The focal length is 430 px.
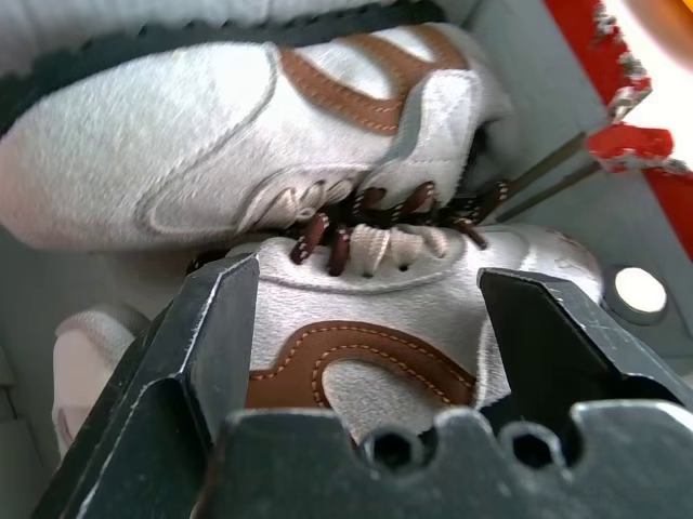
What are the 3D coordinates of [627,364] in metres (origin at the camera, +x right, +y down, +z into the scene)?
(0.042, 0.016, 0.062)

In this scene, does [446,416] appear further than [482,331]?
No

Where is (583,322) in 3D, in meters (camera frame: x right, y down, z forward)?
(0.040, 0.011, 0.070)

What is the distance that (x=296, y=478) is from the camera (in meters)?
0.047

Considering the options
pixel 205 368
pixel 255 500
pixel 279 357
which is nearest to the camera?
pixel 255 500

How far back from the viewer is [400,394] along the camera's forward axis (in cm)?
10.4

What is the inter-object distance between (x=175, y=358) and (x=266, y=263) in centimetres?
4.6

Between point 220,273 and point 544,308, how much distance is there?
61mm

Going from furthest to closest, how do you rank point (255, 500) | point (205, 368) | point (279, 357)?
point (279, 357) > point (205, 368) > point (255, 500)

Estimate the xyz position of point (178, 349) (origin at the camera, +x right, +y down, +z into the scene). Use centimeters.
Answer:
(-2.5, 1.4, 6.4)

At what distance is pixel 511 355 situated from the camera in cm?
9.0

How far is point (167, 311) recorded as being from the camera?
7.3cm

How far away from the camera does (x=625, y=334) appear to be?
68 millimetres

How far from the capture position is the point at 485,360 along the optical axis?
99mm

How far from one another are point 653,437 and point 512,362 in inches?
1.47

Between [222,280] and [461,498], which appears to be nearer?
[461,498]

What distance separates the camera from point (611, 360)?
0.206 ft

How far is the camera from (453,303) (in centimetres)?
11.1

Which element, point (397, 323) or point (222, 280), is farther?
point (397, 323)

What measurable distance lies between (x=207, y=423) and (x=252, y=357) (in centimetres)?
3.5

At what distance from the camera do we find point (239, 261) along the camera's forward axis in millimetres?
91

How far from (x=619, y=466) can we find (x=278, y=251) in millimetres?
82

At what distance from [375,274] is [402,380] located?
0.028 m
